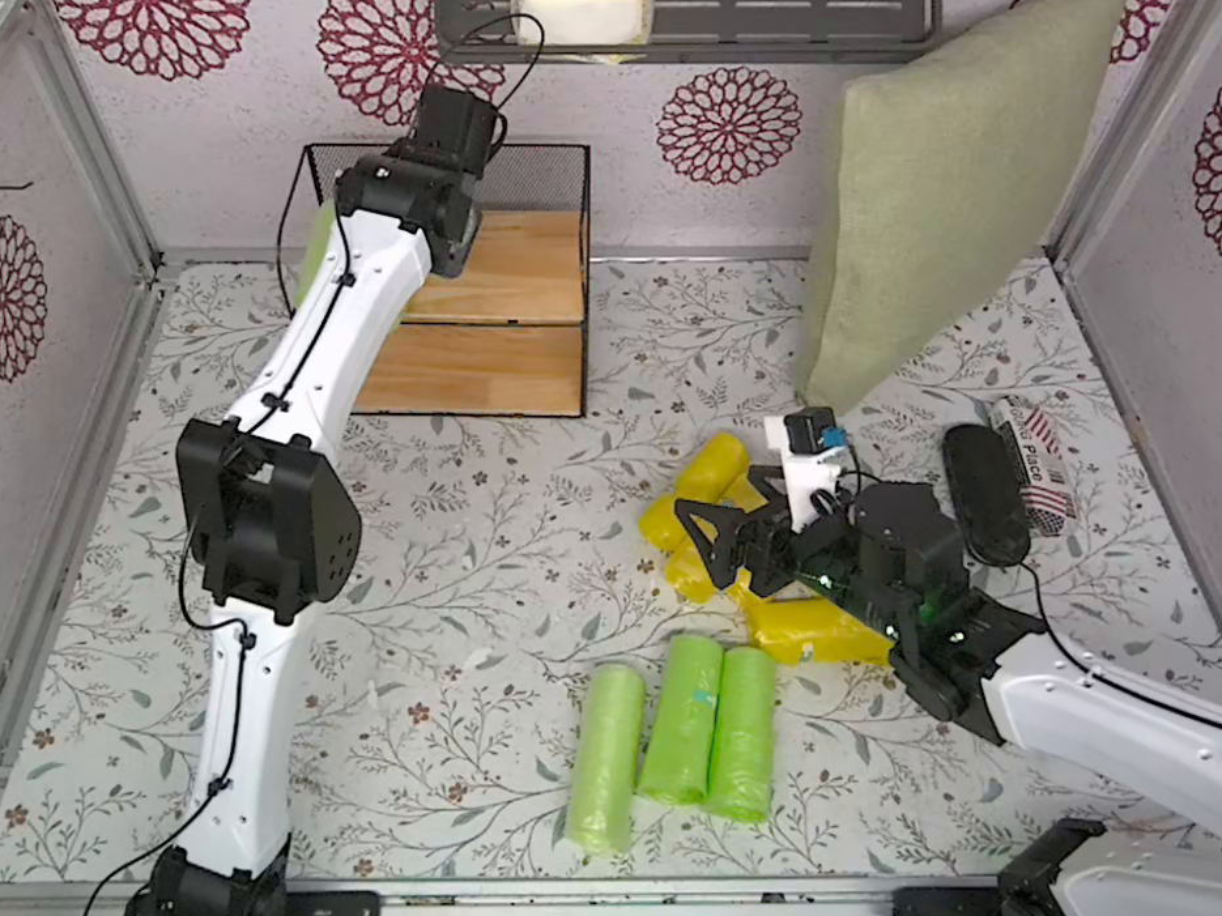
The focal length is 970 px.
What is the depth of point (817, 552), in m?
0.731
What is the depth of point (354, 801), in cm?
82.4
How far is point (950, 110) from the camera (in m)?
0.844
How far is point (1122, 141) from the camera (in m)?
1.123
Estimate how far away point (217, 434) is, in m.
0.581
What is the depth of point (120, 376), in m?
1.163
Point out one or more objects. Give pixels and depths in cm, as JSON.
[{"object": "green cushion pillow", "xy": [954, 154], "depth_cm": 85.9}, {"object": "black oval object", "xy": [993, 454], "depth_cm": 103.3}]
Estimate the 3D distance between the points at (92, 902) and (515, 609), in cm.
40.5
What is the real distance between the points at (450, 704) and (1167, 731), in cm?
57.0
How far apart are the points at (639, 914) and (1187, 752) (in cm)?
45.3
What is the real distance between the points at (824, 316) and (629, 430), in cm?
24.2
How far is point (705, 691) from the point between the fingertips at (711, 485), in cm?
18.0
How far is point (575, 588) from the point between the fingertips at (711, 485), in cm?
20.0
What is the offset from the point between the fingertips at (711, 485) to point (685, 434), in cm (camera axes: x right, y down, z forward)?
0.7, -2.3, 22.9
